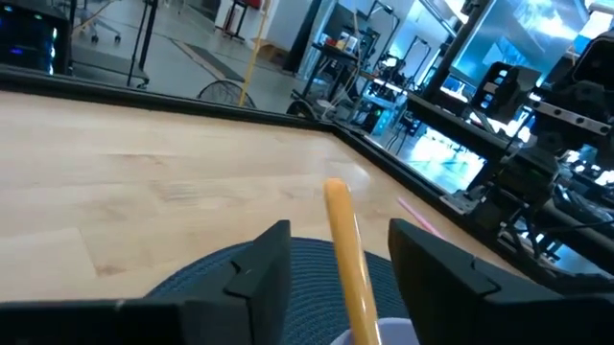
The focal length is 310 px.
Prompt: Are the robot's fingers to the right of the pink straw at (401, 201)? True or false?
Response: False.

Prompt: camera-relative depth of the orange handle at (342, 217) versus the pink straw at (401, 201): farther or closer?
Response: Closer.

